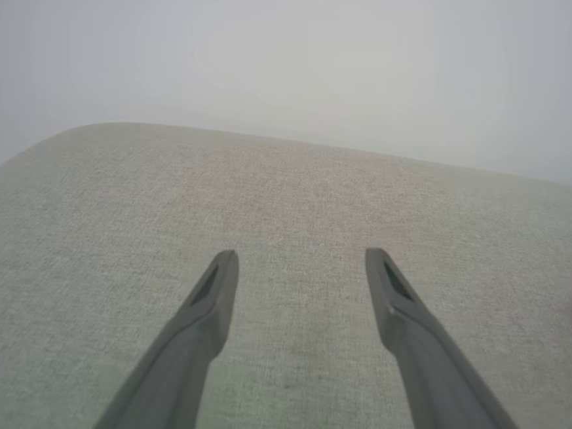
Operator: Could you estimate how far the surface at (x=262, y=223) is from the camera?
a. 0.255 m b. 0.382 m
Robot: a.
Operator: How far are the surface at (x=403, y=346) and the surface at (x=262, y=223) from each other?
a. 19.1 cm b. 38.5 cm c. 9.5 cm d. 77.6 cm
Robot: a.
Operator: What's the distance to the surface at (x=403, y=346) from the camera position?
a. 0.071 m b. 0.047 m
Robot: a.
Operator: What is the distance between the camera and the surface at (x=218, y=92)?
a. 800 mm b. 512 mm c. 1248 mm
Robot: b.
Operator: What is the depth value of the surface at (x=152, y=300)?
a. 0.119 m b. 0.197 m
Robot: b.
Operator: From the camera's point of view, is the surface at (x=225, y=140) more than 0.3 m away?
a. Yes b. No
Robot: a.
